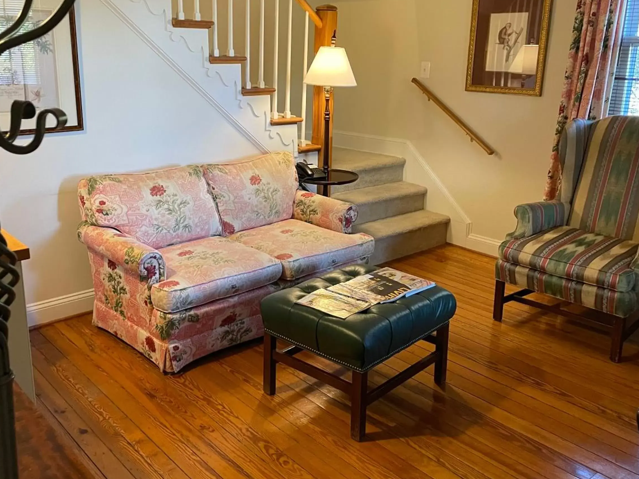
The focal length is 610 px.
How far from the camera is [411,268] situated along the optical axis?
440cm

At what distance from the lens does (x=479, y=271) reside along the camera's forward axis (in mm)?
4418

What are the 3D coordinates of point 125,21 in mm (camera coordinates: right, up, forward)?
(-1055, 1185, 3249)

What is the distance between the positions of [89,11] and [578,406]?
10.1ft

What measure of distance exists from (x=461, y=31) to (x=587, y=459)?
3206 mm

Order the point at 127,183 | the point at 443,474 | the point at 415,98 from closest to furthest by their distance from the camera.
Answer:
the point at 443,474 < the point at 127,183 < the point at 415,98

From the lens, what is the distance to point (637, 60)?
12.5 feet

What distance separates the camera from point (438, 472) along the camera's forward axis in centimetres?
233

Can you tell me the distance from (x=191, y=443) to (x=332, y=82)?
2.29m

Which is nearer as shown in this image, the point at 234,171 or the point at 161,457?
the point at 161,457

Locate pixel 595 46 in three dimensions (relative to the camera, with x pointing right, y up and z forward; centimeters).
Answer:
(168, 118, 374)

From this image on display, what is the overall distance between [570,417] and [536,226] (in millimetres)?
1225

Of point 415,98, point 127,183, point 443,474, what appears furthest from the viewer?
point 415,98

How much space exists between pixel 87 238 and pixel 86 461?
1.19m

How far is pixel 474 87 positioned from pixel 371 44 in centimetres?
112

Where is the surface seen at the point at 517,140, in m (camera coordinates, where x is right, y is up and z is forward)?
(1.41, 0.71, 4.40)

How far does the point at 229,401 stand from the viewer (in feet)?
8.88

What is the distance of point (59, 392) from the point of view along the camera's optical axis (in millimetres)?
2707

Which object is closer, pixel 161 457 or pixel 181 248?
pixel 161 457

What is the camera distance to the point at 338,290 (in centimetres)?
268

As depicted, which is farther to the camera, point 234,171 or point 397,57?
point 397,57

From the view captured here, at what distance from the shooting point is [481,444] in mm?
2494

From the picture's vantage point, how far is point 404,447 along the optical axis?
2.46 m
